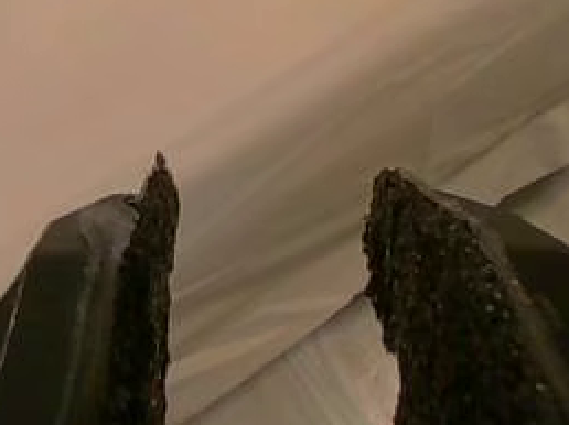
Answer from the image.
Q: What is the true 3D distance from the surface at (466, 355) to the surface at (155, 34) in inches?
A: 10.5
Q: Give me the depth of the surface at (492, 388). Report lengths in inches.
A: 2.9
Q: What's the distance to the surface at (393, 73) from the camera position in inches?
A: 13.3
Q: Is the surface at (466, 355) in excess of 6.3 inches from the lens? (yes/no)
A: no
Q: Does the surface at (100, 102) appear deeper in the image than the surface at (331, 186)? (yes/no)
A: no
